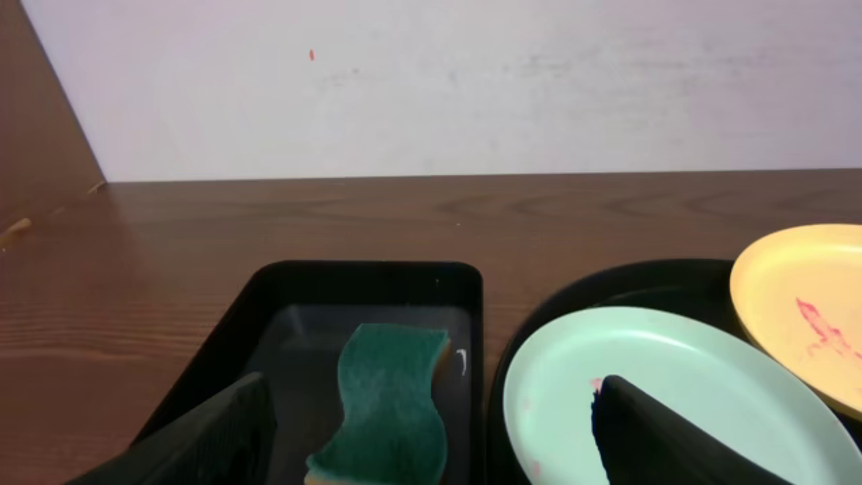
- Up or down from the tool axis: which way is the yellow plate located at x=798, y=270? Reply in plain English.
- It's down in the gripper's frame.
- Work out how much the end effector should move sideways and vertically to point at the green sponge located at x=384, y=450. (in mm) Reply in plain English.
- 26mm to the left and 129mm down, roughly.
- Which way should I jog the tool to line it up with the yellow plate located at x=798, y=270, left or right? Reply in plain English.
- Right, I think.
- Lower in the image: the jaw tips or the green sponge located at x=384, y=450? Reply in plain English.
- The green sponge located at x=384, y=450 is lower in the image.
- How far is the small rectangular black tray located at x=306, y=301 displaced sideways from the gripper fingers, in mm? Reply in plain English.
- About 112mm to the left.
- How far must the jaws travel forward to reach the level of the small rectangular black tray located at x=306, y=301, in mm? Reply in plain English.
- The small rectangular black tray located at x=306, y=301: 252mm.
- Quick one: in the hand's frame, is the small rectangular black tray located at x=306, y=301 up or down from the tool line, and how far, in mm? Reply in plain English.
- You'd move 143mm down.
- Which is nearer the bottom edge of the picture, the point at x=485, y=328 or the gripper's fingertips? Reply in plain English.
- The gripper's fingertips are closer to the bottom edge than the point at x=485, y=328.
